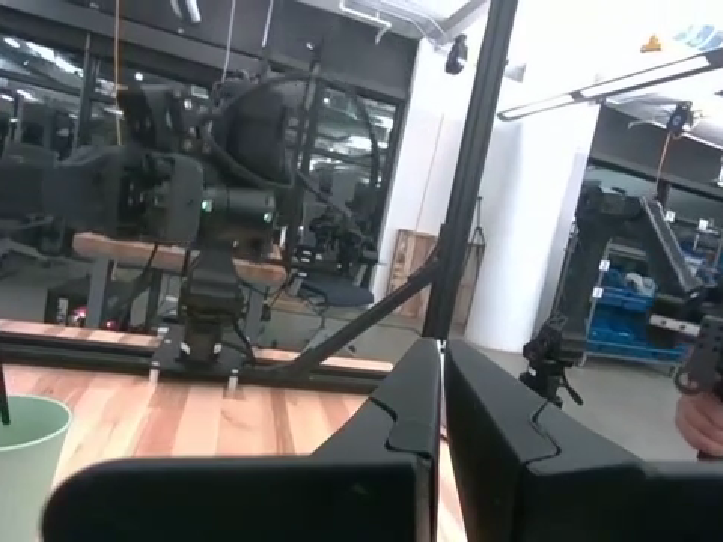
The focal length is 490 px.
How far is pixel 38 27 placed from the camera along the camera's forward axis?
372.9 cm

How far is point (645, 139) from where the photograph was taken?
14.756 feet

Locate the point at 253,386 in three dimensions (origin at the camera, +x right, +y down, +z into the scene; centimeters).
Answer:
(-16.0, 17.3, 74.9)

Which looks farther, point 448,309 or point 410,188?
point 410,188

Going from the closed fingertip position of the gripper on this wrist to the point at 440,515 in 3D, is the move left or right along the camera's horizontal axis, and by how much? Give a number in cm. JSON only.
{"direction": "right", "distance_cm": 6.1}

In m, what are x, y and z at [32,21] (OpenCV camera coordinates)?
(-2.340, -1.784, 3.723)

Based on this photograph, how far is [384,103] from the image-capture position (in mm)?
4580

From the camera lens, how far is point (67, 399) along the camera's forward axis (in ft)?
2.007

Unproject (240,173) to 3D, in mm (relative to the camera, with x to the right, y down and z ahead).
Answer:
(-98, -80, 412)

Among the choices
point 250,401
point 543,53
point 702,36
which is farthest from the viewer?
point 543,53

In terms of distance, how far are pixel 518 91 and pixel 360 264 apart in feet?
8.449

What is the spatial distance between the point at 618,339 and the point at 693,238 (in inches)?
54.03

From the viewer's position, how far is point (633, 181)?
178.73 inches

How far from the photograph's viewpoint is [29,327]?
2.633 ft

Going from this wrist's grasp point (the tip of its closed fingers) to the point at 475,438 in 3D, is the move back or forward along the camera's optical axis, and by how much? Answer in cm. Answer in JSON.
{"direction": "back", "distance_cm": 3.1}

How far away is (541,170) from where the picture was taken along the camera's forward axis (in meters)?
3.981

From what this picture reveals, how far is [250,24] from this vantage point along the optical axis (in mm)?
4018

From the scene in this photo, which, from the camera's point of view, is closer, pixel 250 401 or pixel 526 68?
pixel 250 401

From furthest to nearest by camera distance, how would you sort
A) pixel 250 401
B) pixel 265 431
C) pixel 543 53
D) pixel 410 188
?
pixel 410 188, pixel 543 53, pixel 250 401, pixel 265 431

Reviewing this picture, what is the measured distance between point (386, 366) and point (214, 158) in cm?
60.8

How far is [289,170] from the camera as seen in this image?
443 mm

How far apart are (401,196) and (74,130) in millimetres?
2652

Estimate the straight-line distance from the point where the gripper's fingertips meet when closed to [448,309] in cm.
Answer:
69.6

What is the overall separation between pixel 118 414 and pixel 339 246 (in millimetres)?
1718

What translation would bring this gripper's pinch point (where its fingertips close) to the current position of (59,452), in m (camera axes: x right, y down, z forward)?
(-0.223, 0.102, 0.237)

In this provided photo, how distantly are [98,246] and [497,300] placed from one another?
3188 mm

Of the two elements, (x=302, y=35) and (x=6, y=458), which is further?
(x=302, y=35)
